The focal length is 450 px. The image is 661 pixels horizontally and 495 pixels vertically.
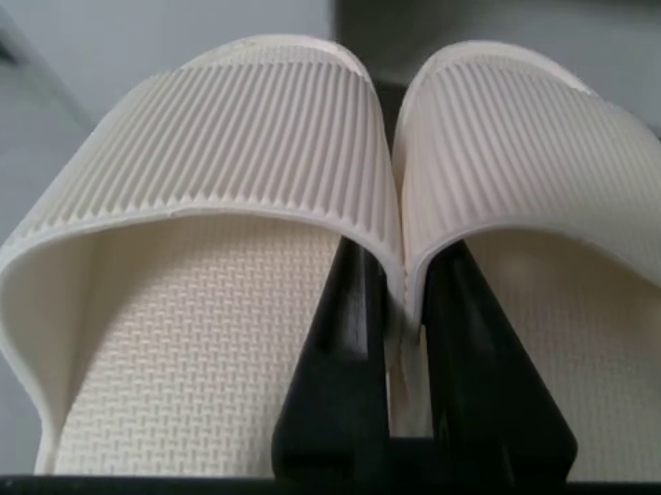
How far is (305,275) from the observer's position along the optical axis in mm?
138

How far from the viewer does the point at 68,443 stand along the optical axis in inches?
4.78

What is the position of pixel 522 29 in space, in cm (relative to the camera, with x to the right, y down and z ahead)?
(17.3, -19.7, 38.9)

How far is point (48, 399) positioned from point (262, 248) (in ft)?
0.231

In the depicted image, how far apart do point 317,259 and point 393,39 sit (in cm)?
34.7

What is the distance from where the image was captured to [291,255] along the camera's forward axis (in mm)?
142

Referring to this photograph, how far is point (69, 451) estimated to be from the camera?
120 mm

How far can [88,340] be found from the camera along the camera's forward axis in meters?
0.139

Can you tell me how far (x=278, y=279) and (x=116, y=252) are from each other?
0.048m

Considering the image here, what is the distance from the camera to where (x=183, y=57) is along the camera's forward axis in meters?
0.345

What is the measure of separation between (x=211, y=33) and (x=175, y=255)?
0.229 m

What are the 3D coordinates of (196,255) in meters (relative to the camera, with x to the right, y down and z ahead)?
(-0.042, 0.002, 0.146)

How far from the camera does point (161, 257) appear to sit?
0.471ft

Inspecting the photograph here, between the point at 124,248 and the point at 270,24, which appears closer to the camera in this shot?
the point at 124,248

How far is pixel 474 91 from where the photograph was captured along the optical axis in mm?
135

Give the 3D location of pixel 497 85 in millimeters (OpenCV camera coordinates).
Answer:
(53, -52, 138)

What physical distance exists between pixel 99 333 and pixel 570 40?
1.385 ft

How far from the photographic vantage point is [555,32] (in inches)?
14.99
